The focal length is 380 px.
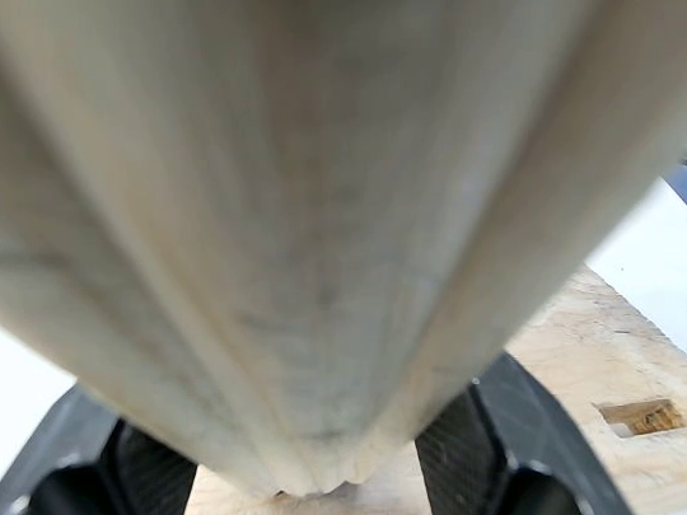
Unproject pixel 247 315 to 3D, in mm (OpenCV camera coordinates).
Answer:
(-12, 7, 47)

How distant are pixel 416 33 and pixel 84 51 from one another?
0.029m

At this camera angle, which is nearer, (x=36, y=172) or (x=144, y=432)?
(x=36, y=172)

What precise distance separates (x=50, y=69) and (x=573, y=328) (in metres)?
0.163

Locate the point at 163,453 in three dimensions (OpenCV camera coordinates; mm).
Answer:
(-30, 33, 61)

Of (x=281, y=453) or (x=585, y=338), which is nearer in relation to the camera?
(x=281, y=453)

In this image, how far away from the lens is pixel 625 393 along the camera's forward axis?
0.124 meters

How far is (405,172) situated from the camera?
0.129 feet

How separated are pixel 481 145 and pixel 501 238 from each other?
1.2cm

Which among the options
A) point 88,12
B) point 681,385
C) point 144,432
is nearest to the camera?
point 88,12

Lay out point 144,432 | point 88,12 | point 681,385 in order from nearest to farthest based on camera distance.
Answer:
point 88,12
point 144,432
point 681,385

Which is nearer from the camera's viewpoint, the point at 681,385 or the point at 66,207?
the point at 66,207

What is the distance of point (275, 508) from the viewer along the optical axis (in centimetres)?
8.8

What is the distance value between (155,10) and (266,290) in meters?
0.029

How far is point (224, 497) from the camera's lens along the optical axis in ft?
0.293

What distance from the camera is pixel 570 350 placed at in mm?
137

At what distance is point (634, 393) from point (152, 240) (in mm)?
145

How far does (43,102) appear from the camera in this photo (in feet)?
0.112

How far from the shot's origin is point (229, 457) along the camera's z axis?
6.7 cm

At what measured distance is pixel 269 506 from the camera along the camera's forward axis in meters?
0.088

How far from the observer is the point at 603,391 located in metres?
0.124

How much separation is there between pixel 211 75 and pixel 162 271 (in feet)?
0.071

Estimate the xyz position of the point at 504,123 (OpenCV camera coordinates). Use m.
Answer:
(0.016, -0.013, 0.039)
